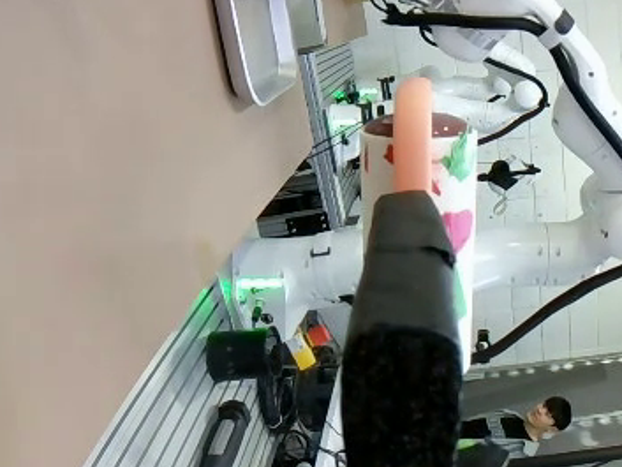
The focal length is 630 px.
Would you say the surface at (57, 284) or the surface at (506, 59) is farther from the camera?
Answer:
The surface at (506, 59).
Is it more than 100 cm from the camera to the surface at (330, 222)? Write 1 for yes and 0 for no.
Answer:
1
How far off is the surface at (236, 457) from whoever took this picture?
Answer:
94.6 cm.
